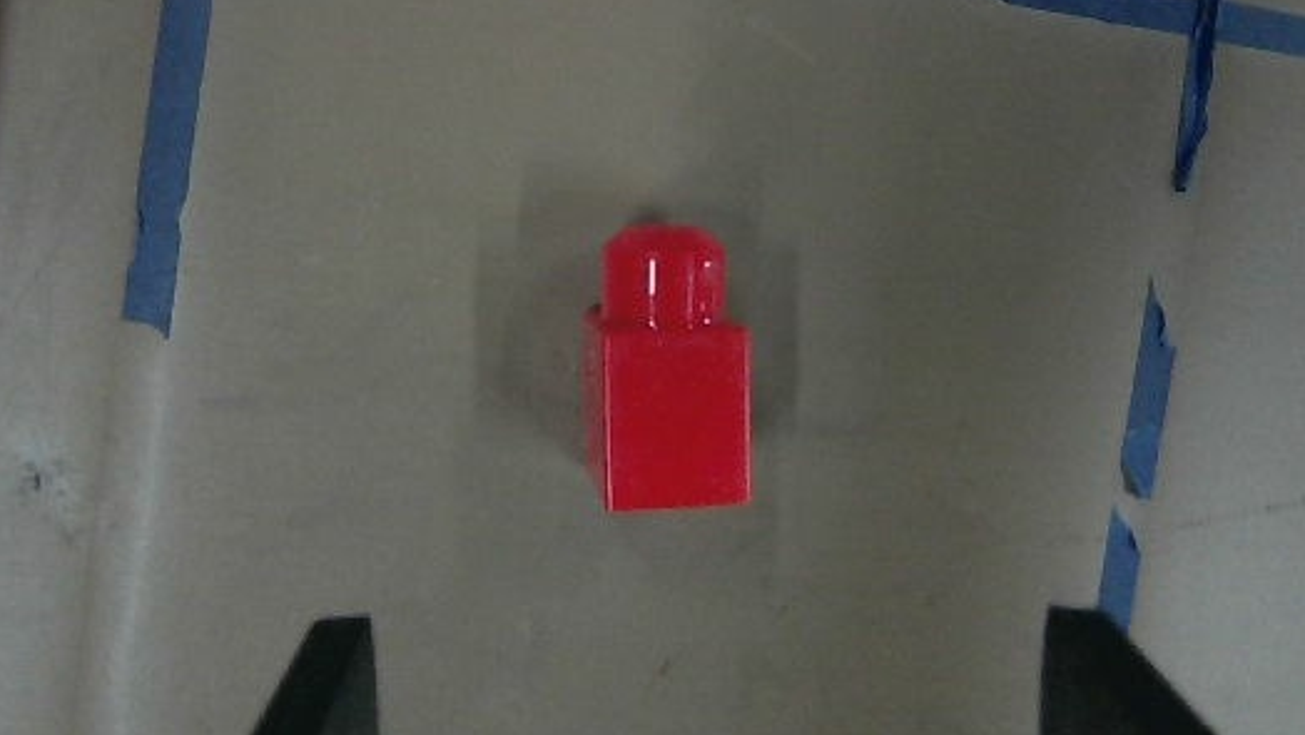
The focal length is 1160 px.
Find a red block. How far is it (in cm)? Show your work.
Position in the image: (666, 352)
Edges: (667, 225), (667, 507)
Size in pixels = 507 - 225 = 282 px
Actual size ≈ 5.8 cm
Distance from the camera = focal length * actual size / size in pixels = 1160 * 5.8 / 282 = 23.9 cm
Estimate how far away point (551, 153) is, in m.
0.26
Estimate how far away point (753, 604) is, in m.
0.28
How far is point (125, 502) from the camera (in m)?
0.25
